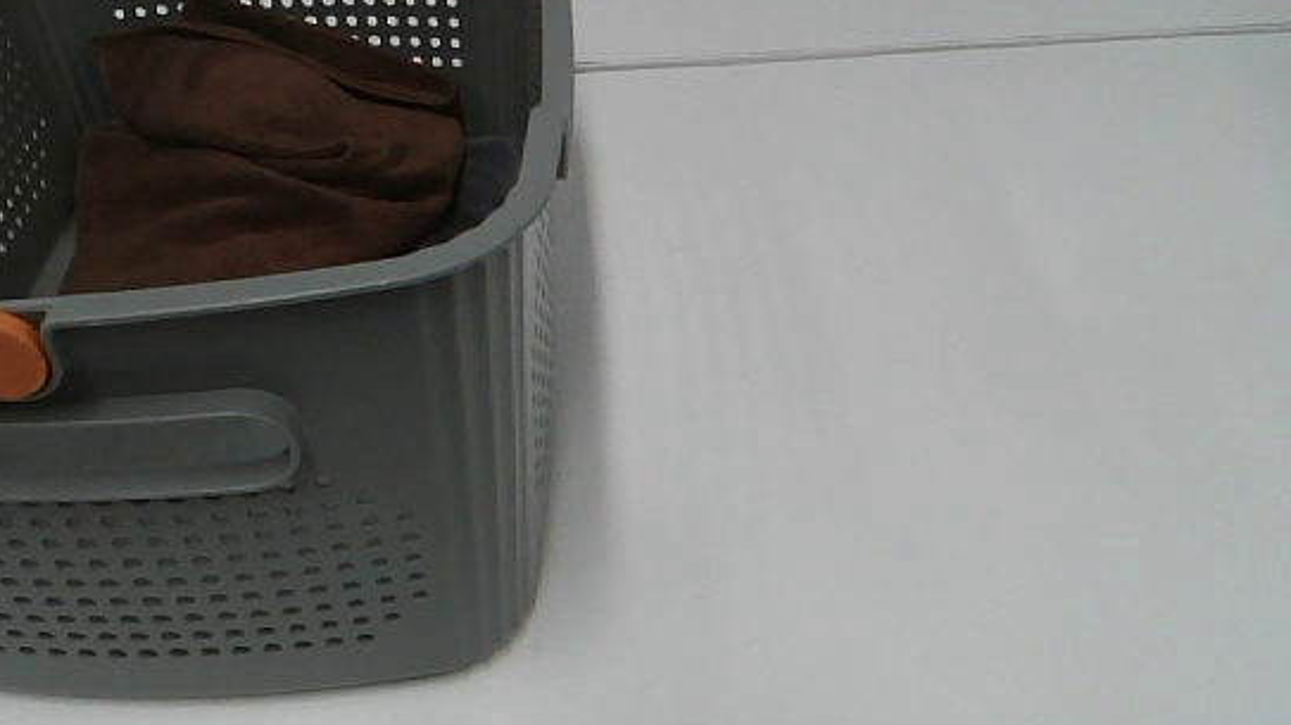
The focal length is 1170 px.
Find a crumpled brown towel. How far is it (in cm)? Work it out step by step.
Pixel: (267, 146)
Opposite edges: (81, 148), (459, 113)
Span in pixels = √((459 - 81)² + (148 - 113)²) = 380 px
Real span ≈ 16.9 cm
Distance = focal length × real span / span in pixels = 1170 × 16.9 / 380 = 52.0 cm
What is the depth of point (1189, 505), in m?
0.415
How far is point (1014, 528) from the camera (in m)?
0.412
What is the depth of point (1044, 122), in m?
0.560
